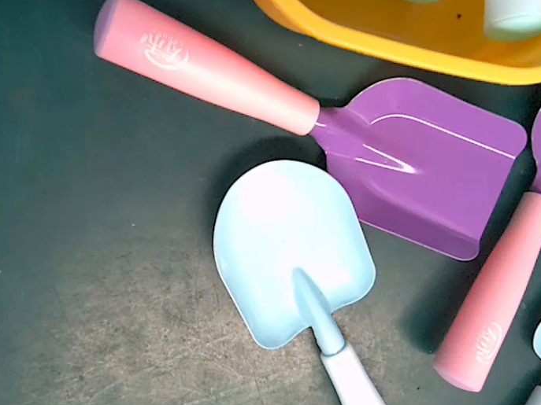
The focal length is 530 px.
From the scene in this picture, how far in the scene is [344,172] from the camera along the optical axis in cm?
26.8

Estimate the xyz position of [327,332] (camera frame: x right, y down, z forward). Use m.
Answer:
(0.028, 0.064, 0.280)

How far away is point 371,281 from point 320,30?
0.138m

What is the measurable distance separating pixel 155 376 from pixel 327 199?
12.3 cm

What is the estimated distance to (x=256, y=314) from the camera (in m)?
0.267

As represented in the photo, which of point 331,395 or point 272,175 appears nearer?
point 272,175

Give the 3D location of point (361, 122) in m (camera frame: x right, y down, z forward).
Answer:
(0.043, -0.037, 0.264)

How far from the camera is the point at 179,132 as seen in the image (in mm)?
248

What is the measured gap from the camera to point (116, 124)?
240 millimetres

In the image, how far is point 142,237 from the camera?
0.835 ft

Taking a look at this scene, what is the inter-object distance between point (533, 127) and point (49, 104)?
0.790 feet

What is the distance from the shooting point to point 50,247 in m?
0.244

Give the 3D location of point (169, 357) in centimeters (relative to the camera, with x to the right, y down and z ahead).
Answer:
(-5.3, 7.5, 27.2)

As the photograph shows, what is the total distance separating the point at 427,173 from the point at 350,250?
0.053 metres

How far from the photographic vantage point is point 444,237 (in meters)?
0.278

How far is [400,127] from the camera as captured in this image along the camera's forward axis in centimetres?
26.5

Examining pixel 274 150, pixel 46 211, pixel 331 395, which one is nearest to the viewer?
pixel 46 211

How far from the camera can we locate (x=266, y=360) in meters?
0.287

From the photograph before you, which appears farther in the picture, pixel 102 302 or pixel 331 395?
pixel 331 395

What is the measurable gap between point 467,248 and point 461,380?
65 millimetres

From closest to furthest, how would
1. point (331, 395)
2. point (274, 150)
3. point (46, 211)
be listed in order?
point (46, 211)
point (274, 150)
point (331, 395)
